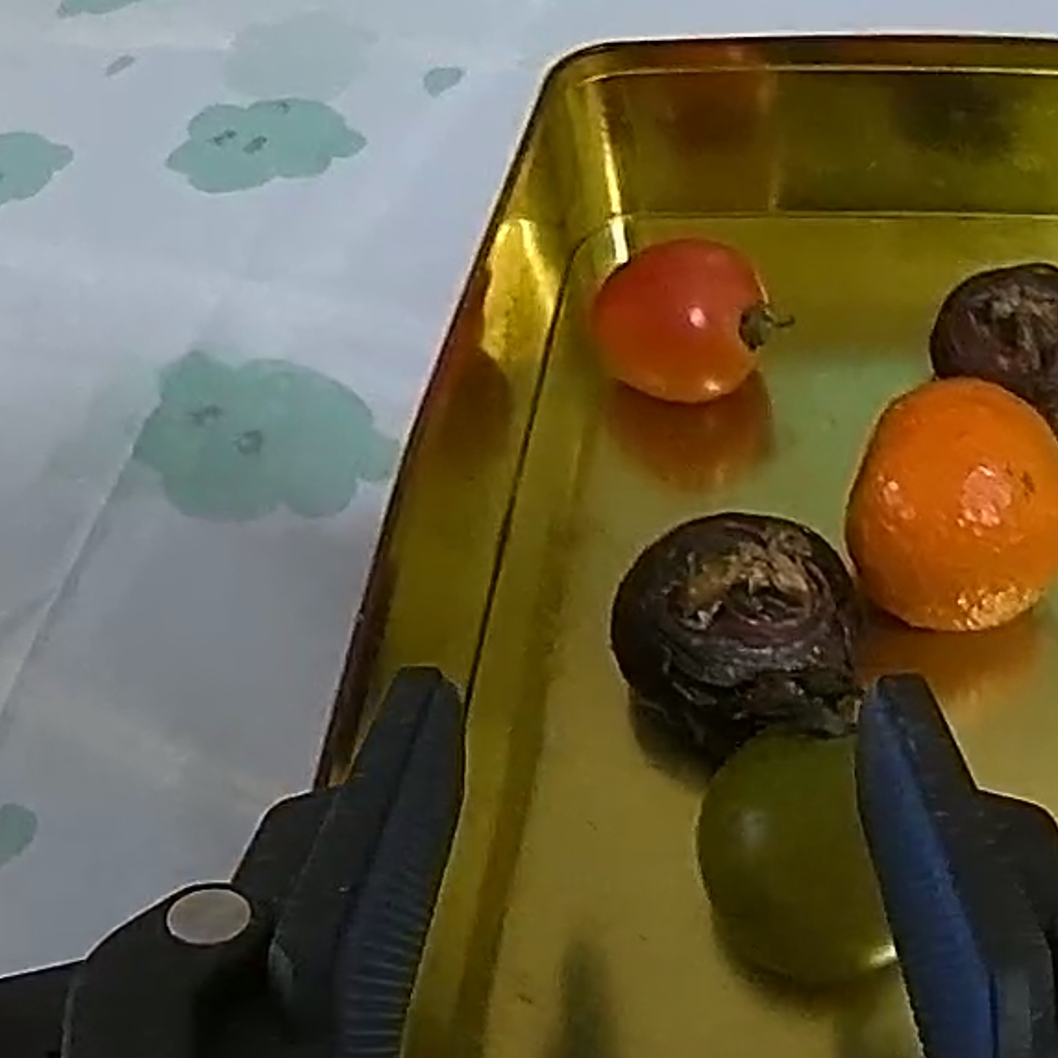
- If the greenish tomato at pixel (787, 866) gets picked up only if it is not closer to the camera than the small red tomato at pixel (683, 315), does the greenish tomato at pixel (787, 866) get picked up?
- no
- Sorting by position in the frame with the highest in the image listed first, which of the greenish tomato at pixel (787, 866) or the bright orange mandarin at pixel (960, 524) comes first?
- the bright orange mandarin
- In a horizontally flipped copy of this image, which side of the greenish tomato at pixel (787, 866) would the bright orange mandarin at pixel (960, 524) be on, left or right?
- left
- To reach the greenish tomato at pixel (787, 866) from the image centre, should the gripper move away from or towards the image's right edge?
- towards
- Which is safer from a crop that removes the bottom part of the photo, the small red tomato at pixel (683, 315) or the bright orange mandarin at pixel (960, 524)?
- the small red tomato
- When the small red tomato at pixel (683, 315) and the bright orange mandarin at pixel (960, 524) are slid together sideways, which edge of the small red tomato at pixel (683, 315) makes contact, right or left?
- right
